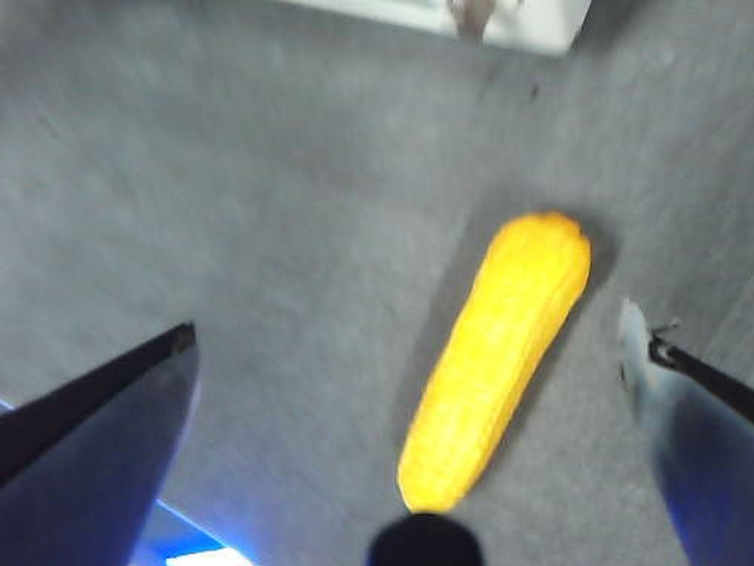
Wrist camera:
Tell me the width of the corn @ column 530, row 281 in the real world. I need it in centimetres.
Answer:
Around 3.6 centimetres across.
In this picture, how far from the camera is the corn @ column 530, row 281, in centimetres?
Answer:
The depth is 26.8 centimetres.
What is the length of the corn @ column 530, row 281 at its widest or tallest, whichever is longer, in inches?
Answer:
Probably 5.3 inches.
